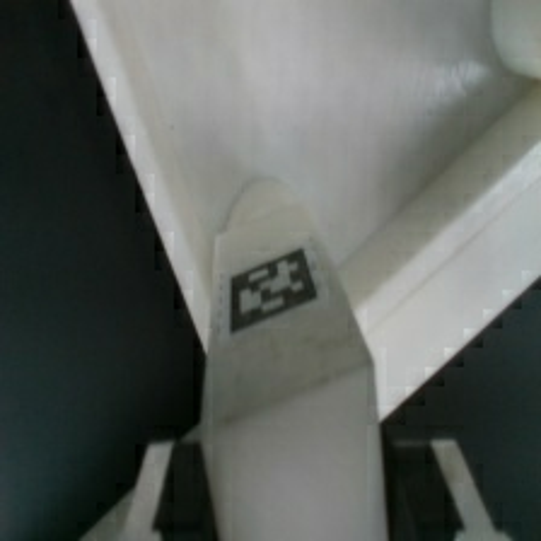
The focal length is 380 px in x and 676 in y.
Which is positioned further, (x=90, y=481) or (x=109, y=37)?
(x=90, y=481)

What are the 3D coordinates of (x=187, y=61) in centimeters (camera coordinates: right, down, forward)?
(-3.1, -4.1, 13.7)

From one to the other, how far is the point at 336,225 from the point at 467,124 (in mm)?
55

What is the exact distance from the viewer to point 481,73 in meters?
0.146

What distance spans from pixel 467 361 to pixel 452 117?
0.063m

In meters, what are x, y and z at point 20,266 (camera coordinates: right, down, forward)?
(-0.098, 0.000, 0.148)

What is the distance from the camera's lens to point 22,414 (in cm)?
16.0

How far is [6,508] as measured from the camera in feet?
0.550

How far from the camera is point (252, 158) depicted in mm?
145

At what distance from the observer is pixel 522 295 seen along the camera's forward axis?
0.546ft

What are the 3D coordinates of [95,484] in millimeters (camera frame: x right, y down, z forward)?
(-79, 54, 169)

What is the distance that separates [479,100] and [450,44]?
18 mm

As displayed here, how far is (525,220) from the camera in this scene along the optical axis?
13.2 cm

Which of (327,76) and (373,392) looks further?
(327,76)

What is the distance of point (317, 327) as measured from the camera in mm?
67

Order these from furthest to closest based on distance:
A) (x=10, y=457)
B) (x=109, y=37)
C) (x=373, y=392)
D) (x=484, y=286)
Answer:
(x=10, y=457) → (x=484, y=286) → (x=109, y=37) → (x=373, y=392)

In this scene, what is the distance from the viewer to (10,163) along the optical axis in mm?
141

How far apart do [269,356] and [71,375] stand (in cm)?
12.6

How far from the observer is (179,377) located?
0.162 meters

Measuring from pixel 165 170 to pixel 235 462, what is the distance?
0.077 meters

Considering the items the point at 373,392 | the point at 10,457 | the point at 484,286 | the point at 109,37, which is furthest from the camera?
the point at 10,457

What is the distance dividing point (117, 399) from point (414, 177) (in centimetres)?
13.3

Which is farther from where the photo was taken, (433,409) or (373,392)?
(433,409)
